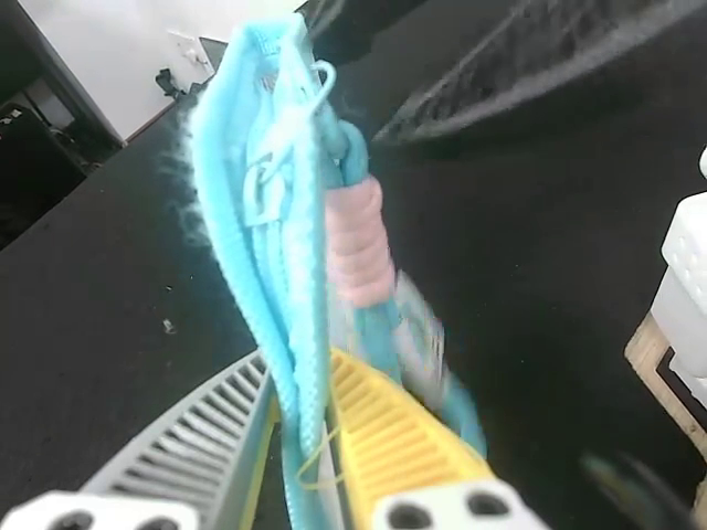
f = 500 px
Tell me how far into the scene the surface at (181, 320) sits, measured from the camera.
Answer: 393 mm
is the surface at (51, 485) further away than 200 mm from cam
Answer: yes
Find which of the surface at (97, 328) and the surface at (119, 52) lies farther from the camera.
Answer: the surface at (119, 52)
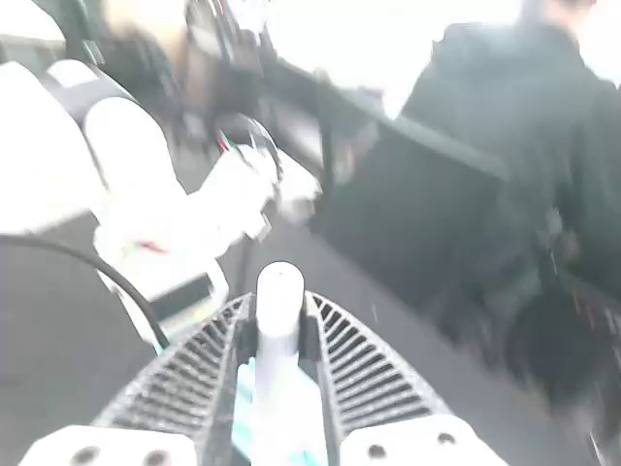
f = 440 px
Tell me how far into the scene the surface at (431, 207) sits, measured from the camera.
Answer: 763 mm
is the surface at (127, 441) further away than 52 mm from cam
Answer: yes
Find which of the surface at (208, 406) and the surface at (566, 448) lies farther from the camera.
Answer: the surface at (566, 448)
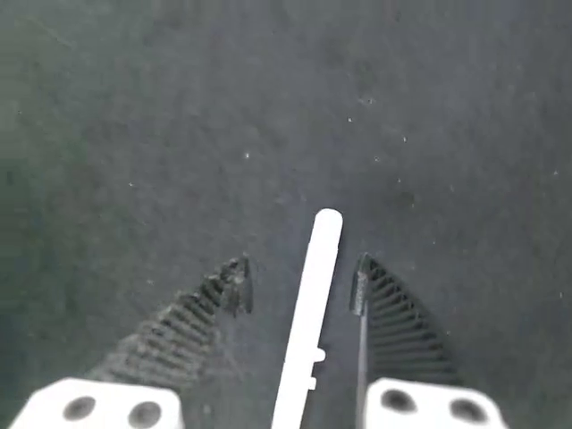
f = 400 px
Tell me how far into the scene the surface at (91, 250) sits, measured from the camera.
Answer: 178 mm
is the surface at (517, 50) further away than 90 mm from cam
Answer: yes
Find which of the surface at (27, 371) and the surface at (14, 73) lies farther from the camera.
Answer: the surface at (27, 371)
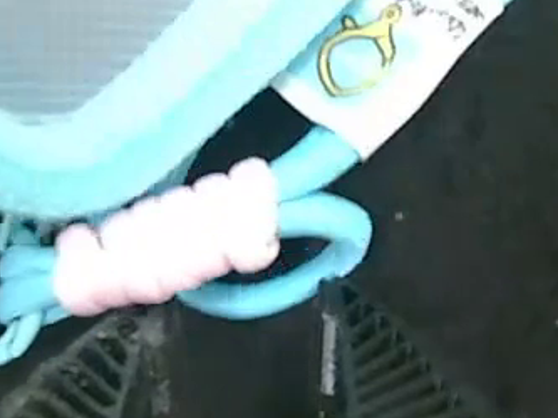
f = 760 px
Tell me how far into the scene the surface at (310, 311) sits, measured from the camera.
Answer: 140 mm
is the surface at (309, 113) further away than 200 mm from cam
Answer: no
